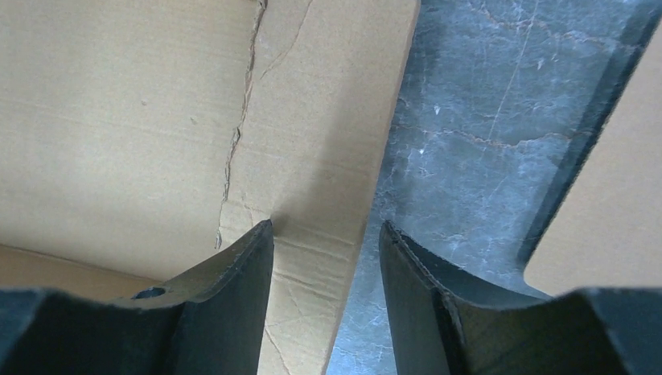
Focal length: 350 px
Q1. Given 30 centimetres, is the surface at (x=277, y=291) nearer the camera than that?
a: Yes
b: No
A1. a: Yes

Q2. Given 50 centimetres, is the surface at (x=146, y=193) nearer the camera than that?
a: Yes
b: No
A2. a: Yes

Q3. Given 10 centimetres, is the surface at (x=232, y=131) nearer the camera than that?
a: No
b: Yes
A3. a: No

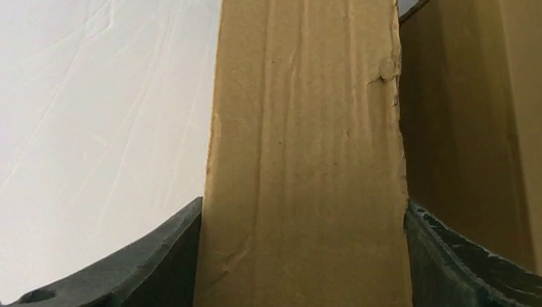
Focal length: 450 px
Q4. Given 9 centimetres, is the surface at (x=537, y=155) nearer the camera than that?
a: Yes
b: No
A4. b: No

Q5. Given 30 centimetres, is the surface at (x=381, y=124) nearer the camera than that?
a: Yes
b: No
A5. a: Yes

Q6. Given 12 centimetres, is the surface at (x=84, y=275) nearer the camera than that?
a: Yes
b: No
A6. a: Yes

